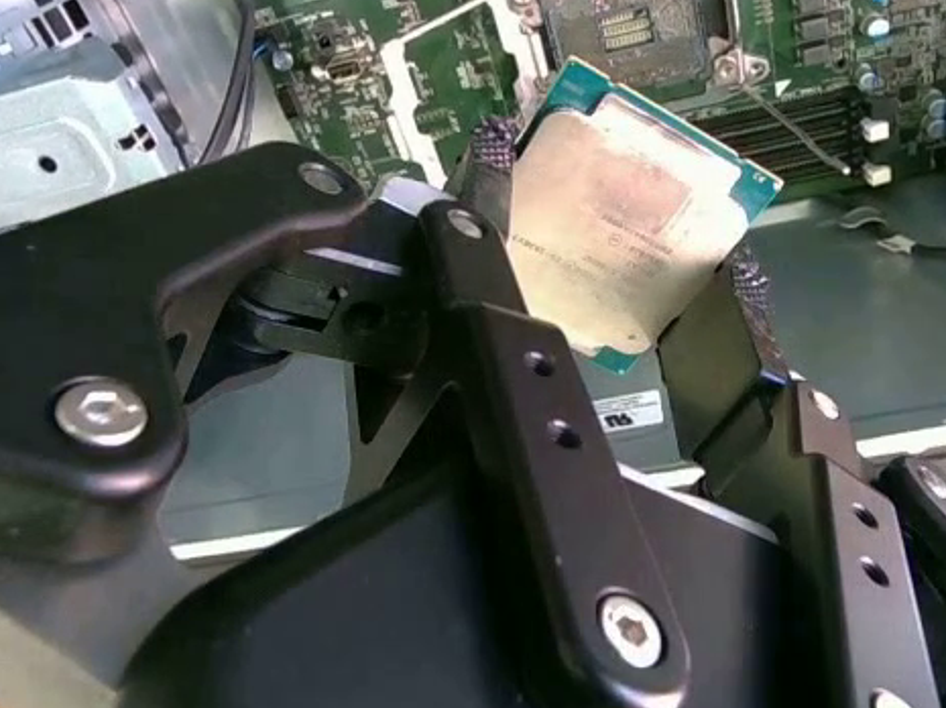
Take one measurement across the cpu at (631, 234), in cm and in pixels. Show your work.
Real span: about 4.0 cm
Edges: (514, 163), (705, 280)
Span in the image = sqrt((705 - 514)^2 + (280 - 163)^2) = 224 px
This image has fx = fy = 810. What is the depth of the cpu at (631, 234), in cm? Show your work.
Depth = focal length * real span / span in the image = 810 * 4.0 / 224 = 14.5 cm
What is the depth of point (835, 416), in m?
0.120
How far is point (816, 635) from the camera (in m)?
0.076
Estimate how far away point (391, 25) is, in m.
0.311
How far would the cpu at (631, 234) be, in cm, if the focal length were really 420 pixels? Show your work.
Depth = focal length * real span / span in the image = 420 * 4.0 / 224 = 7.5 cm
